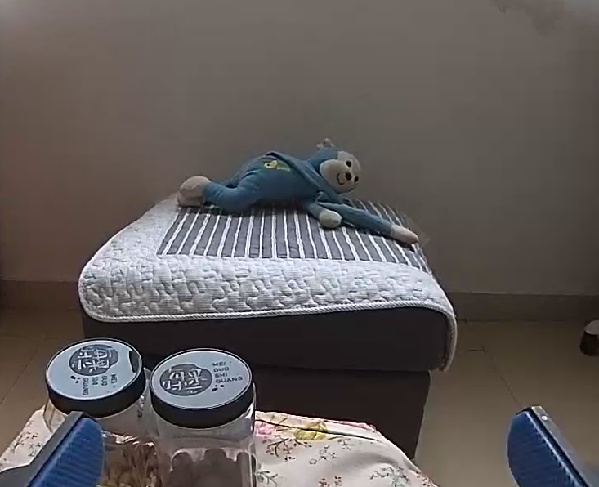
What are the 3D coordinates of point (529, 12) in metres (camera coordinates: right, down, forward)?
(0.604, -0.624, 1.142)

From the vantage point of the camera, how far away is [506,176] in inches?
50.78

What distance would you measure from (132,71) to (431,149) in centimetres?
78.8

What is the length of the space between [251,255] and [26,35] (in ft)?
3.06

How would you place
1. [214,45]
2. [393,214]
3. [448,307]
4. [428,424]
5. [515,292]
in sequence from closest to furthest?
[448,307] < [428,424] < [393,214] < [214,45] < [515,292]

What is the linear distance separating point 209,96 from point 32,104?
489mm

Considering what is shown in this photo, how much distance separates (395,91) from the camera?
3.982 feet

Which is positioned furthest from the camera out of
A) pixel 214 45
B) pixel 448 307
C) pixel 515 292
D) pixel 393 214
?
pixel 515 292

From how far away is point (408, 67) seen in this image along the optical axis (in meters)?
1.19

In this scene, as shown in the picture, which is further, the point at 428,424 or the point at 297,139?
the point at 297,139

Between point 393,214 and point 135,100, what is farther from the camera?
point 135,100

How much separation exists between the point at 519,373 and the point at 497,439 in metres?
0.28

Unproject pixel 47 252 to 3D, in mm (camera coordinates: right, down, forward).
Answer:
(-718, 18, 1314)

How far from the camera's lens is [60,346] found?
1.17m

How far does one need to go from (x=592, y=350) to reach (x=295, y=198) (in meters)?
0.95

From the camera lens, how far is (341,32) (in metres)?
1.16

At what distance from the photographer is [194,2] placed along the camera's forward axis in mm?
1124

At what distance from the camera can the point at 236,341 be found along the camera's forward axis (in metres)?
0.71

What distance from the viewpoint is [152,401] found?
0.40m

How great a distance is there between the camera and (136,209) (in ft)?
4.23

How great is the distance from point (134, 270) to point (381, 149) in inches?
29.72

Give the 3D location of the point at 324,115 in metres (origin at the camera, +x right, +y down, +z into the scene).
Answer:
(0.060, -0.319, 1.230)

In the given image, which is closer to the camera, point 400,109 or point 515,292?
point 400,109
